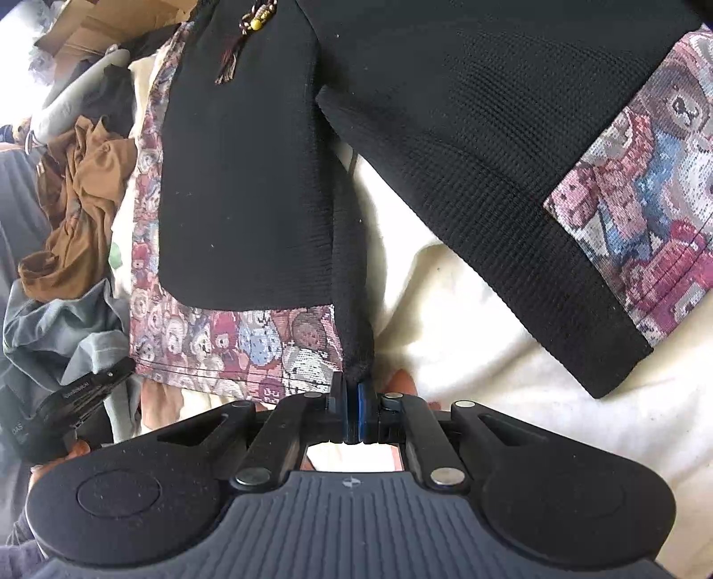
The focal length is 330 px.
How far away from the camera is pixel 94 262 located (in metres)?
0.411

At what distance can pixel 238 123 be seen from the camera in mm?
217

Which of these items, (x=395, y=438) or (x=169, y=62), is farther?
(x=169, y=62)

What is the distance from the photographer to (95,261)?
41.2 cm

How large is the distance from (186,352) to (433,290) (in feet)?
0.762

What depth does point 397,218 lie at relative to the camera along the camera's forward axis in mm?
148

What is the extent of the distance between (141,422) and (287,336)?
34.2 centimetres

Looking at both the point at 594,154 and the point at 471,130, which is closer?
the point at 594,154

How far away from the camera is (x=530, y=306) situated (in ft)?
0.356

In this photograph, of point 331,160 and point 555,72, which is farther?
point 331,160

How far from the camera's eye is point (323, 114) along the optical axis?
0.165 meters

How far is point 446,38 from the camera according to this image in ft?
0.412

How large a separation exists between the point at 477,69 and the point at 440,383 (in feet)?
0.481

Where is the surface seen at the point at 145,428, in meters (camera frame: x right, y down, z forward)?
(-0.281, 0.174, 0.366)

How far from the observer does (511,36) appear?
106 millimetres

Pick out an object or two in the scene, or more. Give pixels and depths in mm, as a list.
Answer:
- cream sheet [468, 321]: 136 mm
- shorts [250, 187]: 209 mm

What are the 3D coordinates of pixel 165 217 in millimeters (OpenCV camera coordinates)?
(-191, -85, 296)

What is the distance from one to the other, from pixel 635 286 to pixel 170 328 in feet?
1.139
